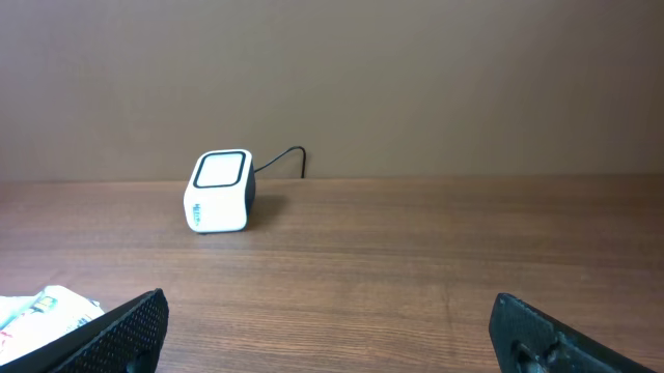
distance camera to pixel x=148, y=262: 43.7 cm
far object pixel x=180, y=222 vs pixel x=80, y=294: pixel x=180, y=222
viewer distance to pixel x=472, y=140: 57.7 cm
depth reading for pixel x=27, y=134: 67.8 cm
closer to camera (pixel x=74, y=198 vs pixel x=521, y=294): pixel x=521, y=294
